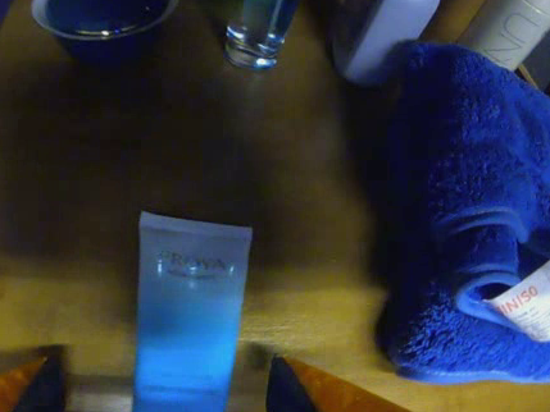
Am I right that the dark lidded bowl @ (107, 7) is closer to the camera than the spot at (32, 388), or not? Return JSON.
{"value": false}
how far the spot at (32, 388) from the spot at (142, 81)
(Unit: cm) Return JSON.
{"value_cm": 18.3}
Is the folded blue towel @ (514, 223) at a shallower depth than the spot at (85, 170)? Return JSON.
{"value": true}
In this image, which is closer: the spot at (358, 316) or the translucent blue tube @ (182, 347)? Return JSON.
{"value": "translucent blue tube @ (182, 347)"}
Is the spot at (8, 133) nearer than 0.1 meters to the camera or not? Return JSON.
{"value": false}
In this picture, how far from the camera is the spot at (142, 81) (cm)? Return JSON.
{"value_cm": 21.4}
